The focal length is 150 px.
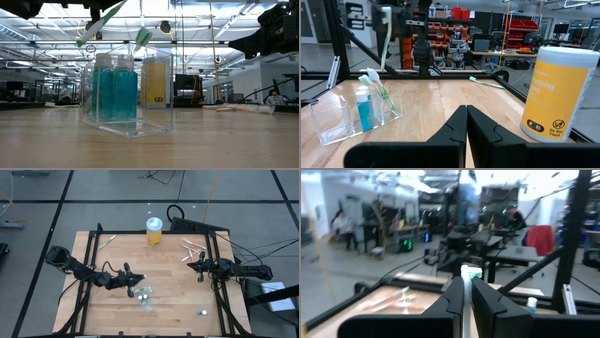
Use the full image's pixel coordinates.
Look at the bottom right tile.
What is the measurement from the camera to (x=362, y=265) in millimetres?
3554

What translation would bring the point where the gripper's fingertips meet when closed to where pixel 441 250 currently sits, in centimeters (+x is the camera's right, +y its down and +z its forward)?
(-4.2, -3.3, 35.5)

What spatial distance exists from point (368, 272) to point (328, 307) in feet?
4.096

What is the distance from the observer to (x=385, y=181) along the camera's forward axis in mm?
4813

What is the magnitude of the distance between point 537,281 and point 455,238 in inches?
118.26

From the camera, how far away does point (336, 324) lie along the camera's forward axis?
1.439ft

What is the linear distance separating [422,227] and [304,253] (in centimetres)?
342.2

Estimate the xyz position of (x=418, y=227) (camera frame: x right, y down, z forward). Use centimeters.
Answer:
(-117.0, -96.7, 525.3)

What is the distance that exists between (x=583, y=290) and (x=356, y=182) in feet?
20.845

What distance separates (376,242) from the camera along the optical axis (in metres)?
4.616

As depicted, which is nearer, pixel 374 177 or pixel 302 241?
pixel 302 241

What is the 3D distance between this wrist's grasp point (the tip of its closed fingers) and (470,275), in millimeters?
6

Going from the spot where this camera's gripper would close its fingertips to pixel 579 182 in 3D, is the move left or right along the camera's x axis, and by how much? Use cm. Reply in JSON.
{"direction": "right", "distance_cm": 38.6}

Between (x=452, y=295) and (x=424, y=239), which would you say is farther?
(x=424, y=239)

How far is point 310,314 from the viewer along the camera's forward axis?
5.946 feet

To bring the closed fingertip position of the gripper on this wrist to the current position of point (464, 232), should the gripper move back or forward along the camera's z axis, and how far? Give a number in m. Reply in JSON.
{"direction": "forward", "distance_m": 0.384}

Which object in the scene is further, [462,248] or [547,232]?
[547,232]

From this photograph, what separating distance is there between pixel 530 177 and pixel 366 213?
4.831 metres

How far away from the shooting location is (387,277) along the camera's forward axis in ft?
2.430

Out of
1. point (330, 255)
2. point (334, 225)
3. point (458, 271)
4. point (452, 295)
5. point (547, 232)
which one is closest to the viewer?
point (452, 295)

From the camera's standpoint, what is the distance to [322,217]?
4.611 m

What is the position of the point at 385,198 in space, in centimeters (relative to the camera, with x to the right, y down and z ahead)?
(-218.1, -185.3, 490.2)

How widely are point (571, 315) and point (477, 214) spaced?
1690 millimetres

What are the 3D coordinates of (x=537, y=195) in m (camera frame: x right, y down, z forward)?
(2.467, -1.735, 4.329)

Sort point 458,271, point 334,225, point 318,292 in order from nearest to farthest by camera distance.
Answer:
point 458,271 → point 318,292 → point 334,225

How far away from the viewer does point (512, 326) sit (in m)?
0.045

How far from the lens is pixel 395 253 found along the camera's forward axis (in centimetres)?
480.4
